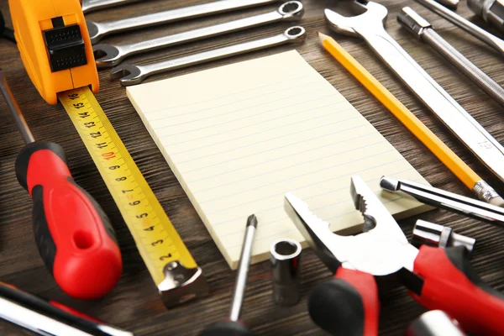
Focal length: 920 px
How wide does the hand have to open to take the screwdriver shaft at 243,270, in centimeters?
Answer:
approximately 0.5 cm
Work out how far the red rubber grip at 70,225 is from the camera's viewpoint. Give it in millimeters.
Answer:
approximately 456 mm
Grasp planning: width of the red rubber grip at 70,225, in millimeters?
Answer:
approximately 35 mm
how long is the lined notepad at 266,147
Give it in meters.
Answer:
approximately 0.189 m
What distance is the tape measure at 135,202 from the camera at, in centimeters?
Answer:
approximately 51.1 cm
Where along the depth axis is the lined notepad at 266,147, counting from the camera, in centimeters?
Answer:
approximately 54.9 cm
